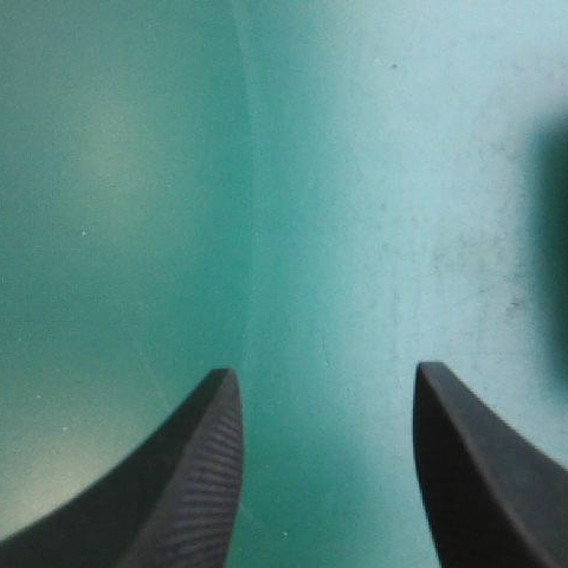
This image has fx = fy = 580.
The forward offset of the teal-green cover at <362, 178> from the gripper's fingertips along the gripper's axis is 19.9 cm.
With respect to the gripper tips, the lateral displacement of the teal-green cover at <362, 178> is 2.2 cm to the right.
